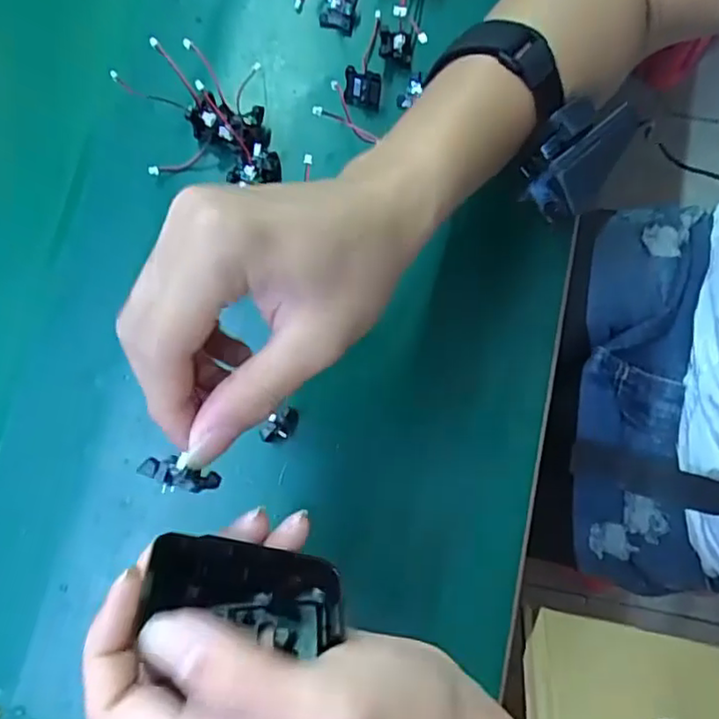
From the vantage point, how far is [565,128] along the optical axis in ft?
0.945

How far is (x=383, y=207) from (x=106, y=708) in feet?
0.638

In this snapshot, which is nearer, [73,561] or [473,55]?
[473,55]

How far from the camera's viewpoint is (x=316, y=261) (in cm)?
21.6

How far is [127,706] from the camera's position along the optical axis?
0.203 meters

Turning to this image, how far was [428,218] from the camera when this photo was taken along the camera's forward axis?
253 millimetres

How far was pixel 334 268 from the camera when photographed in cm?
21.9

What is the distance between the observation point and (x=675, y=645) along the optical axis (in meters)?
0.383

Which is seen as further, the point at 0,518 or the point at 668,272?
the point at 668,272

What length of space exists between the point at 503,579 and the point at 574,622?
5.7cm

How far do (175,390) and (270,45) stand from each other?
0.938 ft

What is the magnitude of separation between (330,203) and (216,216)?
47 mm

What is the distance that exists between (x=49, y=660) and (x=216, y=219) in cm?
27.1

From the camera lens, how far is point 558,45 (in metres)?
0.327

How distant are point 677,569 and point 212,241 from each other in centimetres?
43.2

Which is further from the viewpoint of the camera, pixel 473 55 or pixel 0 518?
pixel 0 518

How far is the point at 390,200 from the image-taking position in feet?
0.806

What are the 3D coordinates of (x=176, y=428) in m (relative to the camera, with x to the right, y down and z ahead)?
(-0.064, 0.024, 0.226)

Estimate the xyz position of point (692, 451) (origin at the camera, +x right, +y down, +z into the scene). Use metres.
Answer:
(0.229, 0.063, 0.423)

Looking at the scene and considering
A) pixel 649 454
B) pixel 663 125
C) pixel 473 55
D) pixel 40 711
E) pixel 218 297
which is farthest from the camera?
pixel 663 125

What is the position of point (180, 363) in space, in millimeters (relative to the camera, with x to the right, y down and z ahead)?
(-60, 1, 214)

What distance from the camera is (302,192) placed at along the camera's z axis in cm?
23.7

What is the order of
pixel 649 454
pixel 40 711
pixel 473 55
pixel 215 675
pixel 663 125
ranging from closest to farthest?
1. pixel 215 675
2. pixel 473 55
3. pixel 40 711
4. pixel 649 454
5. pixel 663 125
